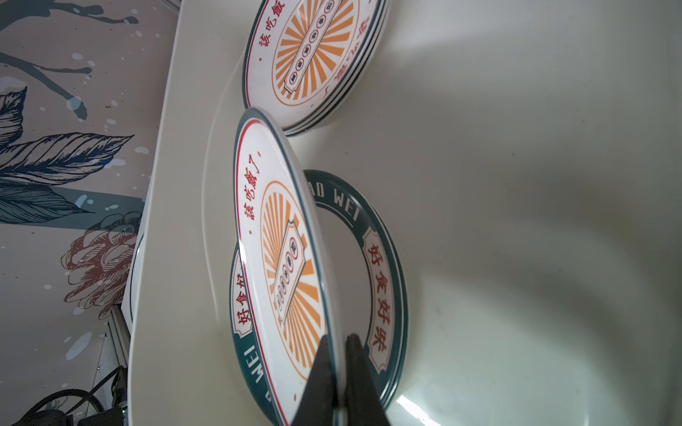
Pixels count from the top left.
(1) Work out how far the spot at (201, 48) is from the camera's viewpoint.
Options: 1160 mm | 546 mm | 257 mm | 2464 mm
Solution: 257 mm
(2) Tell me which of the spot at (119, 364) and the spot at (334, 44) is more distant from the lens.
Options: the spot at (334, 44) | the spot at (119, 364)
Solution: the spot at (119, 364)
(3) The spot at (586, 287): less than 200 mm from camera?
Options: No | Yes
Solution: Yes
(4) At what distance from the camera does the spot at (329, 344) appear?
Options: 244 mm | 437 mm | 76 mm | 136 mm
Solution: 76 mm
